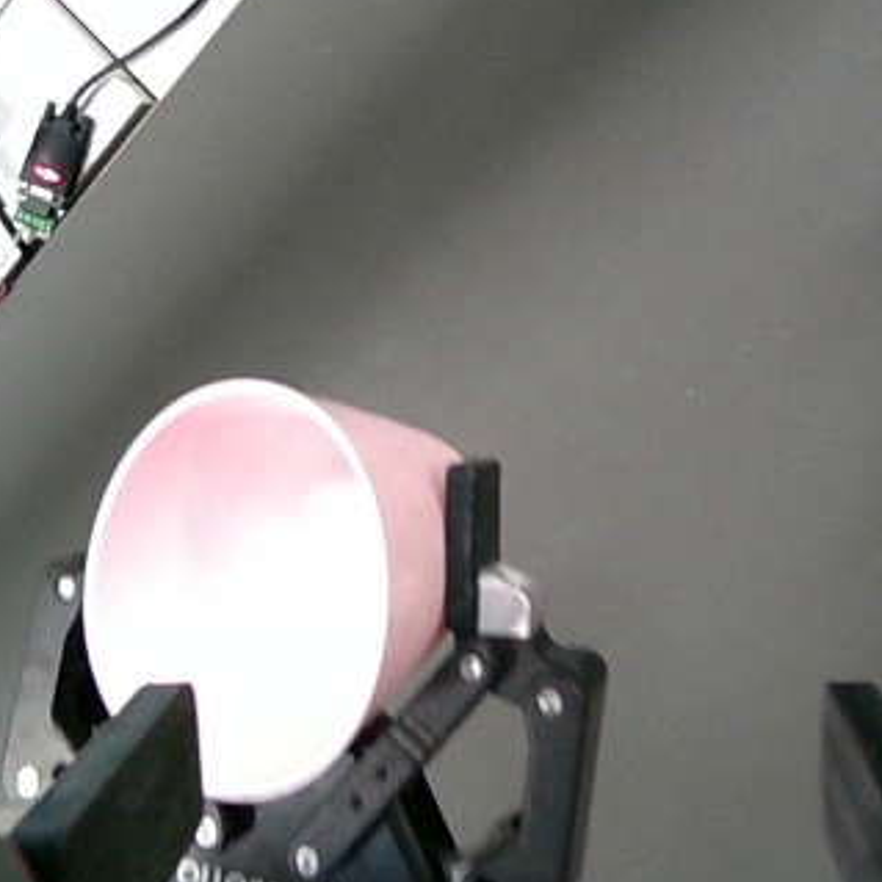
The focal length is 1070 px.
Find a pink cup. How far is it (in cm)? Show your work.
Position in the image: (266, 532)
Endpoints: (88, 542), (431, 649)
Span in the image = sqrt((431 - 88)^2 + (649 - 542)^2) = 359 px
Actual span ≈ 7.8 cm
Depth = focal length * actual span / span in the image = 1070 * 7.8 / 359 = 23.2 cm
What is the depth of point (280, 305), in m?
0.69
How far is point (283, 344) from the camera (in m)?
0.69
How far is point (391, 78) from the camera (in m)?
0.65
